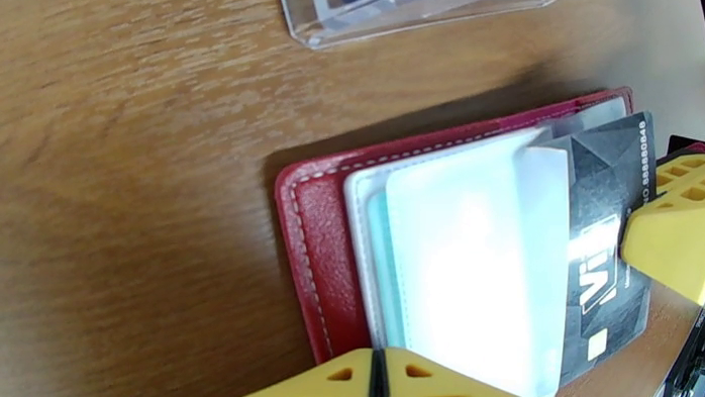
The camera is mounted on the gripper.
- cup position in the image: Cup not visible
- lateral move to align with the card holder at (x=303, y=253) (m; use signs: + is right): -0.02
